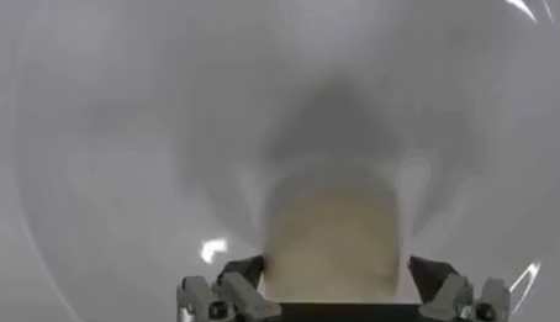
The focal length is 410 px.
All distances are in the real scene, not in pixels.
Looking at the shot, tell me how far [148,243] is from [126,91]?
0.086 metres

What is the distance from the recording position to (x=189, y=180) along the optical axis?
242mm

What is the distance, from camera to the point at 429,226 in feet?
0.796

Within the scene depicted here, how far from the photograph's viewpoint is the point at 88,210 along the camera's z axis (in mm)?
236

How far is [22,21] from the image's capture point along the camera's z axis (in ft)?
0.805

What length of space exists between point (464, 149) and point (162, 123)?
0.180 m

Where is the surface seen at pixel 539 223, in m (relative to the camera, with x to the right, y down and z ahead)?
(0.158, 0.038, 0.232)

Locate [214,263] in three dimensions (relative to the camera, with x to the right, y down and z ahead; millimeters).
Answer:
(-38, 60, 243)

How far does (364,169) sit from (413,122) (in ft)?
0.135

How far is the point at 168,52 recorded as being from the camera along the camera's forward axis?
239mm

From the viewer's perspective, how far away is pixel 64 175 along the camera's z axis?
233mm

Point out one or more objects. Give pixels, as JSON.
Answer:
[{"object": "baozi", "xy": [333, 237]}]

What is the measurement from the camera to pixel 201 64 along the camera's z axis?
24.1cm

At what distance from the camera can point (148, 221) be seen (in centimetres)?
24.1

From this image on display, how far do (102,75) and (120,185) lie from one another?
61 millimetres
